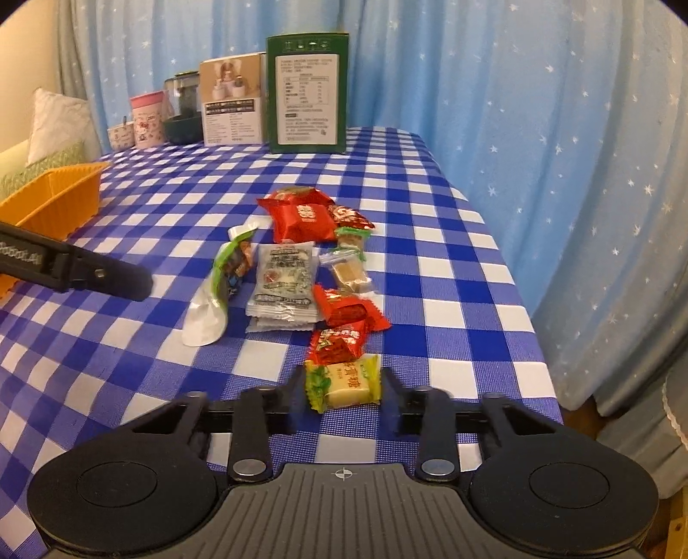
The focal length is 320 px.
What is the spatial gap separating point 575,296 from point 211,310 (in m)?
0.970

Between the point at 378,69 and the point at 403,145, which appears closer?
the point at 403,145

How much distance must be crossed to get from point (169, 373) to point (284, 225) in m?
0.150

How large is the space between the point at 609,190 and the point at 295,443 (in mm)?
873

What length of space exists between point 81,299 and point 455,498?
0.305 meters

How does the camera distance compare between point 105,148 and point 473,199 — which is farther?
point 105,148

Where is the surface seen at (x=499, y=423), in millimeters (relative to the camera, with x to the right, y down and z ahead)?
(39, 32, 70)

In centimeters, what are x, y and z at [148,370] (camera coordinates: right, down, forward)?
(-12.2, 4.5, 17.0)

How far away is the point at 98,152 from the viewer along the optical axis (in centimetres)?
105.6

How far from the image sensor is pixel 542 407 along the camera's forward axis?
0.155 metres

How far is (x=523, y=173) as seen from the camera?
663mm

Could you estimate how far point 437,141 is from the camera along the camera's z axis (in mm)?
710

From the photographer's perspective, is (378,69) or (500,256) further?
(378,69)

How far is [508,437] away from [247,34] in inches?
39.93

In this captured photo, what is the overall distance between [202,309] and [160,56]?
1141 mm

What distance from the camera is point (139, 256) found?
0.264 metres

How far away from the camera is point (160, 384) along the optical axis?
0.164 m

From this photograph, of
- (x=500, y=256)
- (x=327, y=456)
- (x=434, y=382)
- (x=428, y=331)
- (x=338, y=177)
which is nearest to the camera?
(x=327, y=456)

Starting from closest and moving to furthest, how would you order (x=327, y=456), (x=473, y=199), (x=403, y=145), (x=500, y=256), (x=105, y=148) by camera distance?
(x=327, y=456), (x=500, y=256), (x=403, y=145), (x=473, y=199), (x=105, y=148)

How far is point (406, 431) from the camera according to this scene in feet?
0.290

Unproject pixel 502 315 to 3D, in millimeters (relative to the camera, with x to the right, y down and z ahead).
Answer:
(116, 13, 215)

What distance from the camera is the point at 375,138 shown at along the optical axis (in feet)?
1.932

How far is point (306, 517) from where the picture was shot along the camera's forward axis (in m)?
0.044
